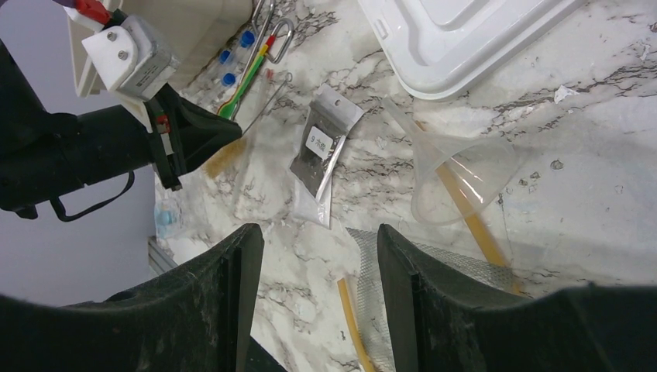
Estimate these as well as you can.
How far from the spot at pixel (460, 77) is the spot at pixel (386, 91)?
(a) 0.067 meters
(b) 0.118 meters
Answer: (a)
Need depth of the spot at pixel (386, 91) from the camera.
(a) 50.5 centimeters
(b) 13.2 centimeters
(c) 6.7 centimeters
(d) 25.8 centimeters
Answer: (d)
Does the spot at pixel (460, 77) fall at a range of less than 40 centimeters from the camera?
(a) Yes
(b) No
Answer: (a)
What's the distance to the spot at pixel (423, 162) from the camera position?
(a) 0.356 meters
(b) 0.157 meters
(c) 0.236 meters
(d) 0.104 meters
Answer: (c)
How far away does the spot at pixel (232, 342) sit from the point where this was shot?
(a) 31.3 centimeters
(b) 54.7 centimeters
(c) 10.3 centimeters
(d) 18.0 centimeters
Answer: (c)
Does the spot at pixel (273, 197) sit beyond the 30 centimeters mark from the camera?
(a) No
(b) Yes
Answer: (b)
